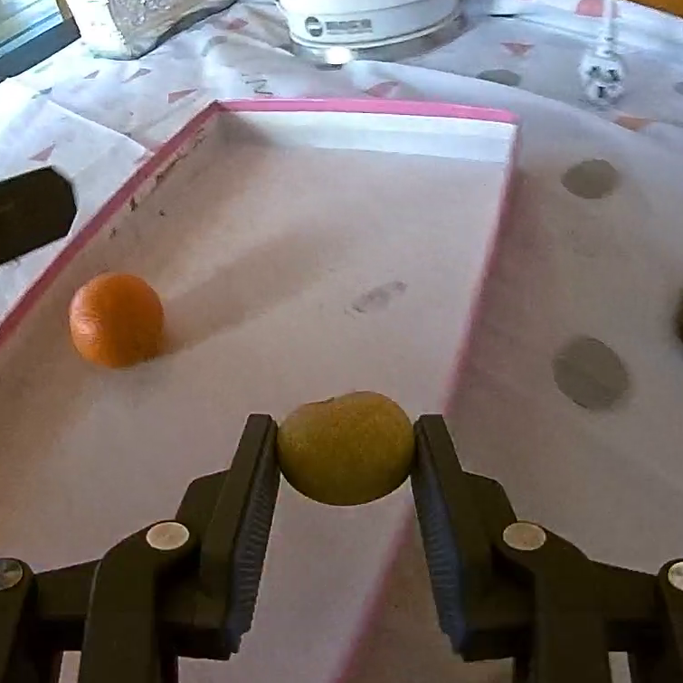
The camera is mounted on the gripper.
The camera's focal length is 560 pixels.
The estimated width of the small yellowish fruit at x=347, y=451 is 2.7 cm.
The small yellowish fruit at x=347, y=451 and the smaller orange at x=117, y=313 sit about 13.3 cm from each other.
